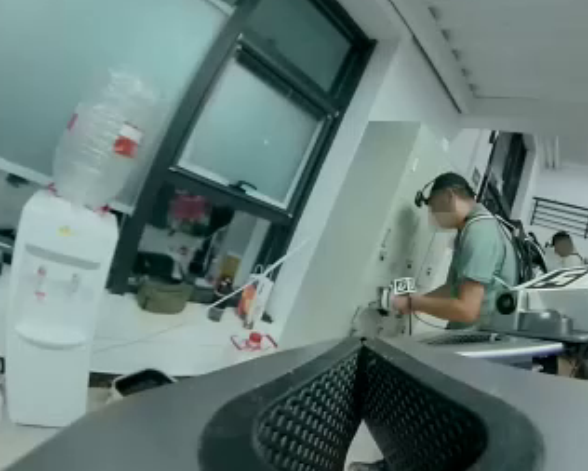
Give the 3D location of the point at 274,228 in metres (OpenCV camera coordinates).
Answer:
(-0.140, -0.051, 2.019)

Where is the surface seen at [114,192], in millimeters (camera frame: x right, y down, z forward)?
(-617, -129, 912)

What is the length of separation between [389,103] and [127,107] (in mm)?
1568

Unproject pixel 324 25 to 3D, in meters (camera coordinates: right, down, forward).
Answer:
(0.158, -1.490, 1.661)

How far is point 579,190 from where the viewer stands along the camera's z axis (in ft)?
13.87

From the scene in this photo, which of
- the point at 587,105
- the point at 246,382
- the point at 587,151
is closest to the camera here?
the point at 246,382

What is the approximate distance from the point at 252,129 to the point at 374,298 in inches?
47.22

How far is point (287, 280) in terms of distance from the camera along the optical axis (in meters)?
1.81

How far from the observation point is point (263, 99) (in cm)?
158.6

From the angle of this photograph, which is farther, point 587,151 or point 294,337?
point 587,151

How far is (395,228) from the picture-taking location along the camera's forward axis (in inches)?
55.42

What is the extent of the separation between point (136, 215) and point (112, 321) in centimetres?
50.4

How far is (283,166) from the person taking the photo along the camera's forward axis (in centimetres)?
180.8

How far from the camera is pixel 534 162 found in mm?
4761

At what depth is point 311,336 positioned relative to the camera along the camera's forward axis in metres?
1.56

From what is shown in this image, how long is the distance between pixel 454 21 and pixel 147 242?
2579 millimetres

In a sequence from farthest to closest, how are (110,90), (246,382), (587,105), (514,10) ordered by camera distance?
(587,105), (514,10), (110,90), (246,382)

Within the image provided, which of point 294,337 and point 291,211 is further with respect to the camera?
point 291,211

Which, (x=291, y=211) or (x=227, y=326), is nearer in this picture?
(x=227, y=326)

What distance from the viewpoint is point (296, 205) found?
6.140ft

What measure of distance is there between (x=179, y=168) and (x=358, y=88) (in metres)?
1.29

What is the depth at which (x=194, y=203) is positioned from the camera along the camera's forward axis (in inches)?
67.33

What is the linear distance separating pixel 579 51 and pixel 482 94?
42.74 inches
